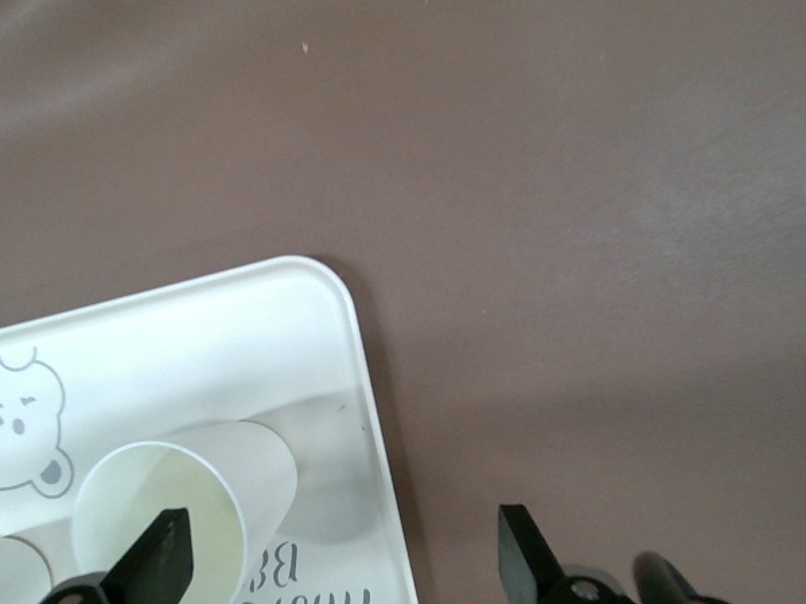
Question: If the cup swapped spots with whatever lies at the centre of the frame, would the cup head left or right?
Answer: right

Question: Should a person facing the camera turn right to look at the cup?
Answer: yes

